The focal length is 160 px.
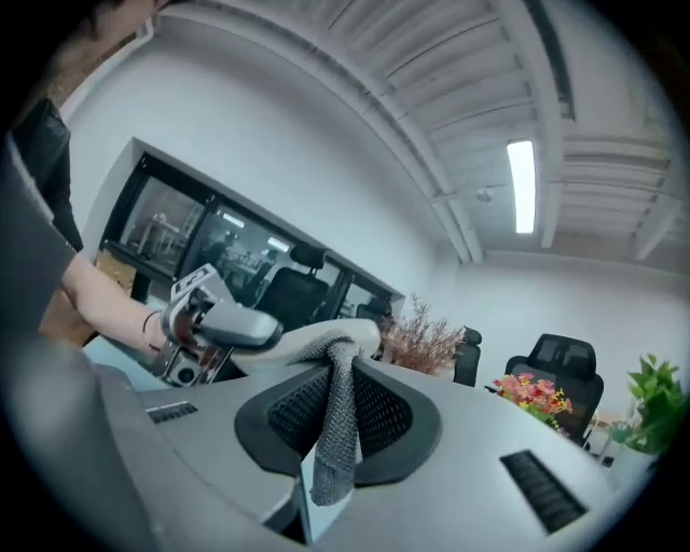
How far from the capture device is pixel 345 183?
6.161ft

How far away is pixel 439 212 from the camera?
2.13m

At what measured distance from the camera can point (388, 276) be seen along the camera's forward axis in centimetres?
251.8

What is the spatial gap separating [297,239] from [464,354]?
2407 mm

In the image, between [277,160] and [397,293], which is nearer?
[277,160]

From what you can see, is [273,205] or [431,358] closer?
[431,358]

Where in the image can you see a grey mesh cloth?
[335, 419]

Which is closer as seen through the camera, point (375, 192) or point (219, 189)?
point (219, 189)

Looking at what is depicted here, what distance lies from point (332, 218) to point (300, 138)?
1.01 m

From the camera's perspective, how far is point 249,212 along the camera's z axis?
1.54 meters

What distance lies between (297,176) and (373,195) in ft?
3.55

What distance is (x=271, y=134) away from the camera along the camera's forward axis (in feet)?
4.33

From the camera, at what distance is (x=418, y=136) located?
46.79 inches

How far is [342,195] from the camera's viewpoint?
6.181 ft

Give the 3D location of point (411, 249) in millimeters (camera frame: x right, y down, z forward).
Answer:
(1197, -495, 2754)

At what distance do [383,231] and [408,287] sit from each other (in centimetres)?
116.1

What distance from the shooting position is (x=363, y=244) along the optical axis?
217.4 cm

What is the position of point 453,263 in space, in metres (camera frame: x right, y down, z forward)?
(2.253, -0.286, 2.991)
